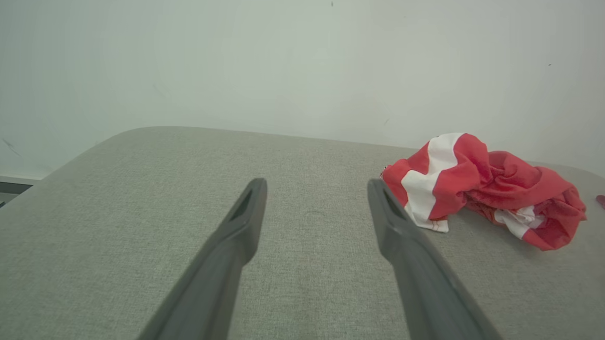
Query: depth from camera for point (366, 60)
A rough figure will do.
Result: About 59 centimetres.
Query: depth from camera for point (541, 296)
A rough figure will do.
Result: About 21 centimetres.
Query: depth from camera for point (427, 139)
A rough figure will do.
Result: About 68 centimetres.
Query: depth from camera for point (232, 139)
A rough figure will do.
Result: About 44 centimetres.
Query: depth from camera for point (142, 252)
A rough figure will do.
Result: About 22 centimetres.
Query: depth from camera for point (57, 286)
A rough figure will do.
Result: About 19 centimetres.
